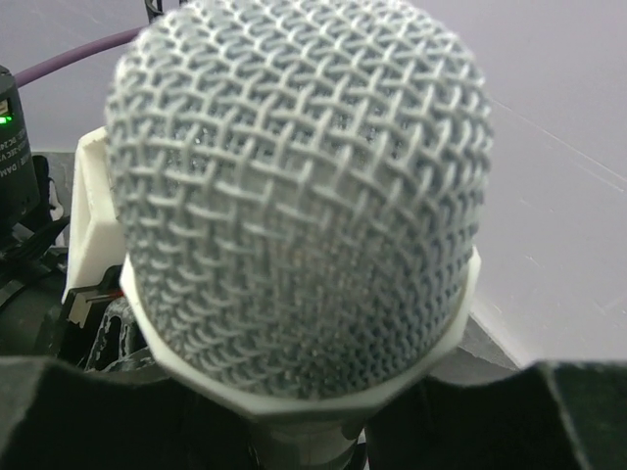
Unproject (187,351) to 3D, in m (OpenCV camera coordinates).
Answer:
(-0.018, 0.017, 0.061)

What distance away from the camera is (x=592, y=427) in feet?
0.10

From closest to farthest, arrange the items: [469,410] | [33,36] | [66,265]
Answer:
[469,410] → [66,265] → [33,36]

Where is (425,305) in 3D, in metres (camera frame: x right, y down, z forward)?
(0.016, 0.010, 0.060)

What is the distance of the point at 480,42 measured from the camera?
55.8cm

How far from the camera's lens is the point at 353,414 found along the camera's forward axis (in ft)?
0.21

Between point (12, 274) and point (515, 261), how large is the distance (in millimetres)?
536

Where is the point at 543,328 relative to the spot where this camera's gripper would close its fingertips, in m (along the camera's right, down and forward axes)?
(0.287, 0.098, 0.373)

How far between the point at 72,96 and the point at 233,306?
2.180ft

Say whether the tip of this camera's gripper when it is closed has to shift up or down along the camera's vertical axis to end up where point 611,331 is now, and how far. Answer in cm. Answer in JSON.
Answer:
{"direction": "down", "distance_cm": 8.9}

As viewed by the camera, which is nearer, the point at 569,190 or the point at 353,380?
the point at 353,380

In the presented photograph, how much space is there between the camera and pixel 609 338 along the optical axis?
465 mm

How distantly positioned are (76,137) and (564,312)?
0.71 meters

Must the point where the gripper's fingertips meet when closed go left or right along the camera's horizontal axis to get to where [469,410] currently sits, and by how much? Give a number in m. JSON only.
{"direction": "right", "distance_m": 0.019}

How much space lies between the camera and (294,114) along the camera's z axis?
49 millimetres

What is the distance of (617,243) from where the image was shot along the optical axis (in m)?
0.45

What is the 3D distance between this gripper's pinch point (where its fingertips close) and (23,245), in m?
0.12

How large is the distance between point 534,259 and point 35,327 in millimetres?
530

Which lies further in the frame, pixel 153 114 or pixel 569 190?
pixel 569 190

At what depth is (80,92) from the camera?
59.6 centimetres

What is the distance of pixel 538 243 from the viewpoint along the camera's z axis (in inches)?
20.45

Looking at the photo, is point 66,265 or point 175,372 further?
point 66,265

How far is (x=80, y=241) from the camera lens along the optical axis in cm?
12.9

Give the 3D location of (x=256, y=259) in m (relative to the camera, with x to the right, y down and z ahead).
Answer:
(-0.007, 0.003, 0.052)

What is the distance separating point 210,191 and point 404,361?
0.126ft

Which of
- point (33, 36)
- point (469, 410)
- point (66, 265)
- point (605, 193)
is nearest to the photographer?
point (469, 410)
